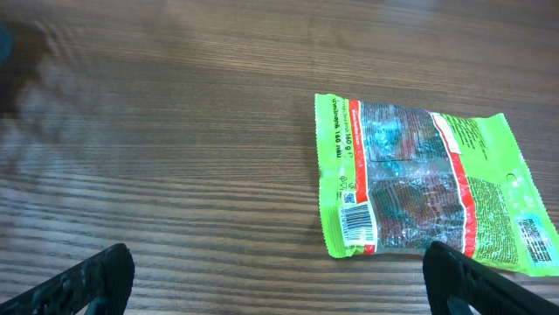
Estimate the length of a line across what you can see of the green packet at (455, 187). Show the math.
Actual size ≈ 17.7 cm
Endpoints: (320, 174), (539, 195)
Apparent size = √((539 - 320)² + (195 - 174)²) = 220 px
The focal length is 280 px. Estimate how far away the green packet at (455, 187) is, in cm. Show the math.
Distance from the camera = focal length · actual size / apparent size = 280 · 17.7 / 220 = 22.5 cm
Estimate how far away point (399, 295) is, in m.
0.195
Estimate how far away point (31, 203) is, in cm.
18.6
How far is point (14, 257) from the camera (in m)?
0.170
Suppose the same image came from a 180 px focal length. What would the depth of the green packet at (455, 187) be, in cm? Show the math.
Distance from the camera = focal length · actual size / apparent size = 180 · 17.7 / 220 = 14.5 cm
